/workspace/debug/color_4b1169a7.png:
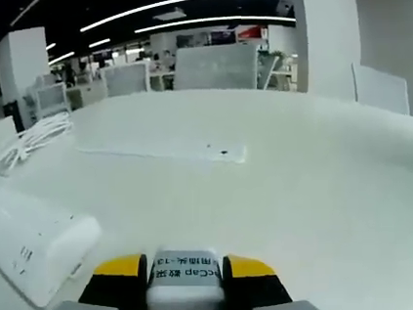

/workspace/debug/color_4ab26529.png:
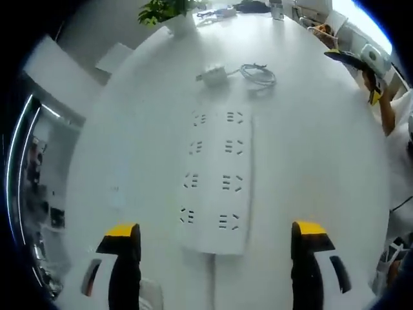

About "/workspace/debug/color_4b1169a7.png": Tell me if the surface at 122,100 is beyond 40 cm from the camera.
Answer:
yes
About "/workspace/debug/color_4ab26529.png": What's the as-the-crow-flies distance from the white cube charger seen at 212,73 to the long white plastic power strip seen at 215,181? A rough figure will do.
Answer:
Around 20 cm, point to point.
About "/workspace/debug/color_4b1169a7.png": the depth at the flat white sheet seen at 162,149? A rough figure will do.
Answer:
That's 31 cm.
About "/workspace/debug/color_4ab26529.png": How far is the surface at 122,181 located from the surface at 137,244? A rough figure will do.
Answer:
About 22 cm.
